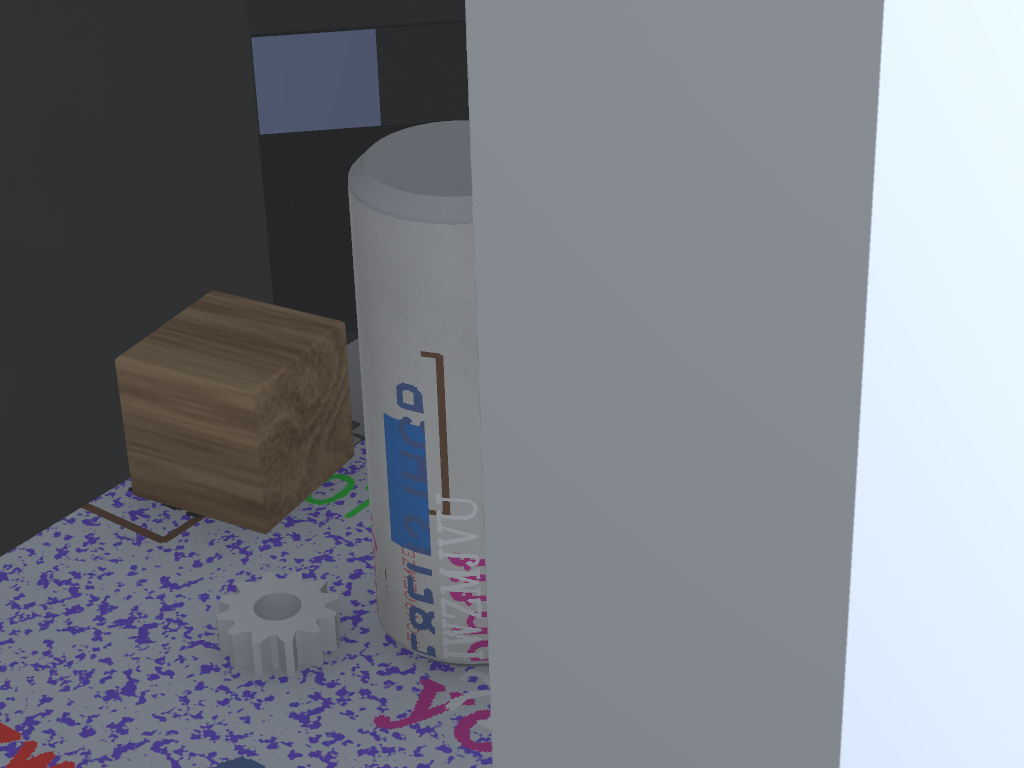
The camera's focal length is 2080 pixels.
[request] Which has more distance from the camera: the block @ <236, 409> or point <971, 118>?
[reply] block @ <236, 409>
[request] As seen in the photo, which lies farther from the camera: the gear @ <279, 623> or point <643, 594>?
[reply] gear @ <279, 623>
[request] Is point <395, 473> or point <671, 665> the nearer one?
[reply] point <671, 665>
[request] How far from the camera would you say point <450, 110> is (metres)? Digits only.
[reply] 3.209
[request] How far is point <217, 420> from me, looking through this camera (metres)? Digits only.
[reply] 0.584
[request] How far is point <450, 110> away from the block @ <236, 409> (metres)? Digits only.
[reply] 2.666
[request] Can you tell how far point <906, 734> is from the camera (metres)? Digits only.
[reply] 0.355
